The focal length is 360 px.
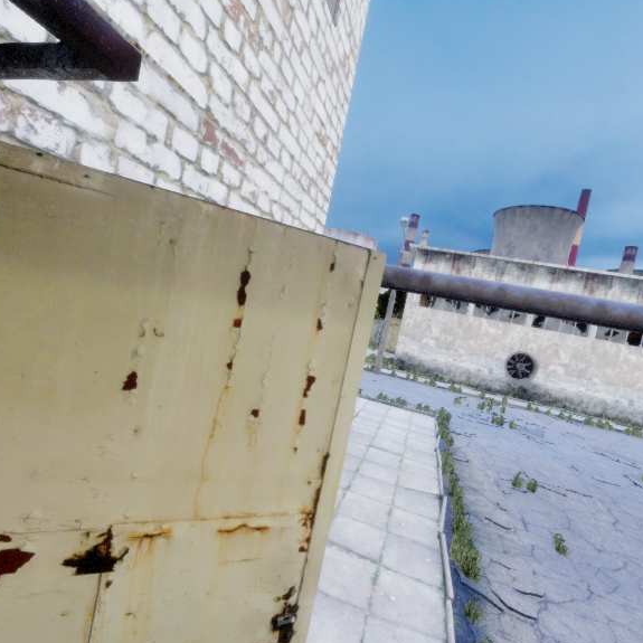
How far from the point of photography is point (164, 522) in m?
2.01

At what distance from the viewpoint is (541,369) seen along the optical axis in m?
25.8

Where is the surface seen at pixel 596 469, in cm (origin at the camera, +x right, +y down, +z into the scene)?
(1013, 544, 1298)

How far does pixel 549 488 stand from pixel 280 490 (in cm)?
1109

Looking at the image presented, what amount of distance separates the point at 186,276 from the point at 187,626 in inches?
81.7

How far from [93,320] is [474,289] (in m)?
9.08

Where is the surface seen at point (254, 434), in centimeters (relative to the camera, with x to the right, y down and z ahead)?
(-40, 68, 215)

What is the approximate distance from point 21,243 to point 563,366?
3045 centimetres

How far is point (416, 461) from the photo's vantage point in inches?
406

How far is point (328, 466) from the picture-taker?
7.76 ft

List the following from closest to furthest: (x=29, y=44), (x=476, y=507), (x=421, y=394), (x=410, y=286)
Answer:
(x=29, y=44), (x=476, y=507), (x=410, y=286), (x=421, y=394)

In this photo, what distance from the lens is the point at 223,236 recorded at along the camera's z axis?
1.95 metres

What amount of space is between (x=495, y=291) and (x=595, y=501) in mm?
6748

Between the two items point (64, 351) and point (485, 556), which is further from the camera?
point (485, 556)

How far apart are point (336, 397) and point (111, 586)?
1.60 m

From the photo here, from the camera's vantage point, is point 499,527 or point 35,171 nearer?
point 35,171

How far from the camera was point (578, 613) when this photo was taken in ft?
17.8

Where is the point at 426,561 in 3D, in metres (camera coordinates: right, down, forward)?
(1.77, 4.04, 5.93)

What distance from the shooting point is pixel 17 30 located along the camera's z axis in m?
2.04

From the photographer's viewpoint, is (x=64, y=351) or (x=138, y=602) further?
(x=138, y=602)

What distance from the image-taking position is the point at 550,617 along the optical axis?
5.21 meters

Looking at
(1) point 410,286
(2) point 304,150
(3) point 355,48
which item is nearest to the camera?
(2) point 304,150

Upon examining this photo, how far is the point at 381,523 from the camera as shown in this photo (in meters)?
6.79
